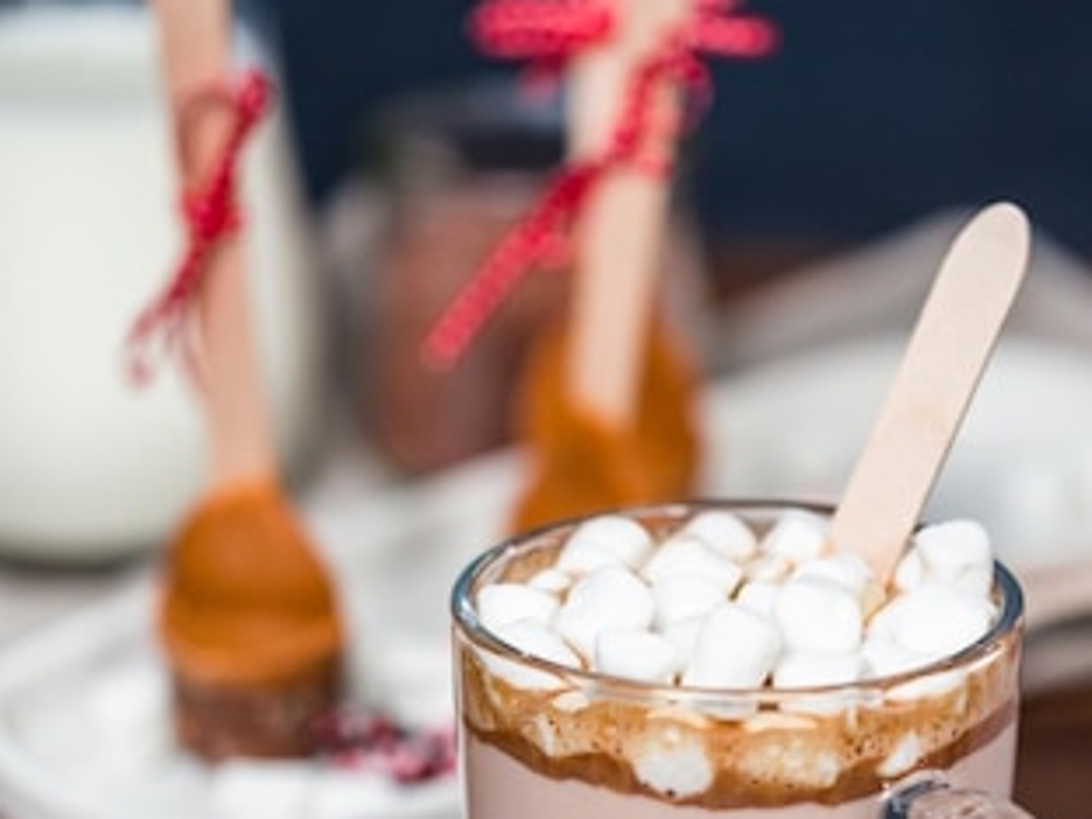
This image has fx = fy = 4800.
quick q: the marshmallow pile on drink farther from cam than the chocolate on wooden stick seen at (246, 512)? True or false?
false
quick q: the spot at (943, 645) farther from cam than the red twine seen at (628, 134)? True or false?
false
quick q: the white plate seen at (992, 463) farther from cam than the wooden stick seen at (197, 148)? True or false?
true
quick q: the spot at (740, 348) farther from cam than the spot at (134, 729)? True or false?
true
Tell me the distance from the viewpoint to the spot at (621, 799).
69.6 centimeters
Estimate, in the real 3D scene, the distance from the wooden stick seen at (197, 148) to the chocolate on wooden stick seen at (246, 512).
6.8 centimeters
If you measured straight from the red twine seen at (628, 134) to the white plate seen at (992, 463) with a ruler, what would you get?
13.5 centimeters
